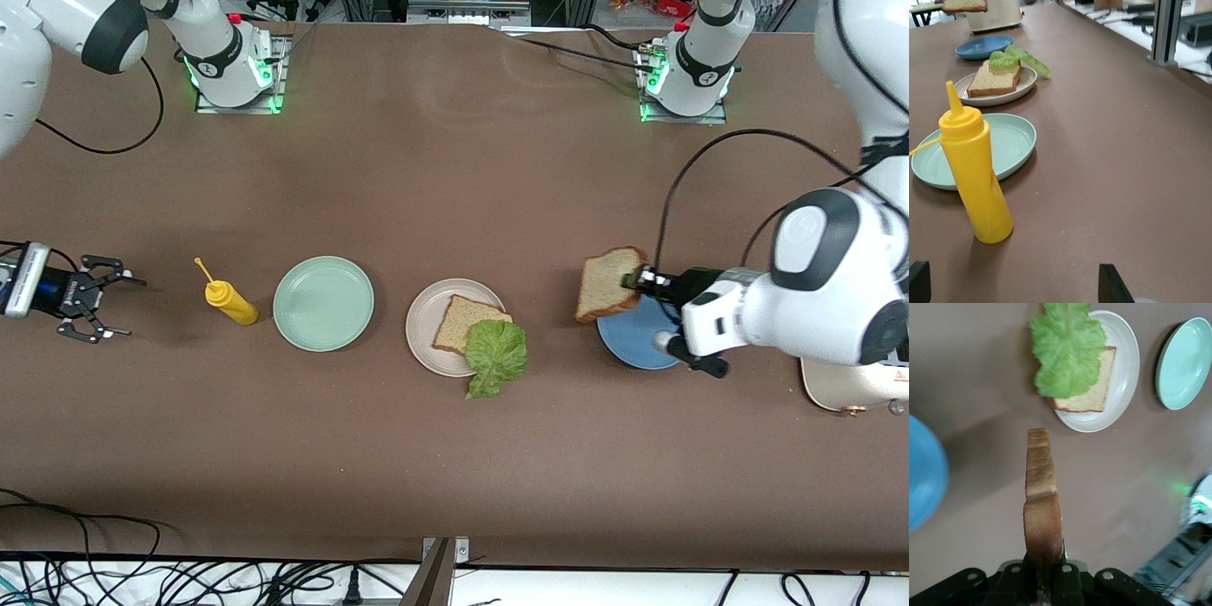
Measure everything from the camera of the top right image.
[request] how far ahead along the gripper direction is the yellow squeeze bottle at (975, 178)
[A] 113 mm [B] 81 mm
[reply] [A]
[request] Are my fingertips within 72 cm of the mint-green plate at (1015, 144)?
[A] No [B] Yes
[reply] [B]
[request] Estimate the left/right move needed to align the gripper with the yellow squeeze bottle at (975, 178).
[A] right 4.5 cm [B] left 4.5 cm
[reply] [B]
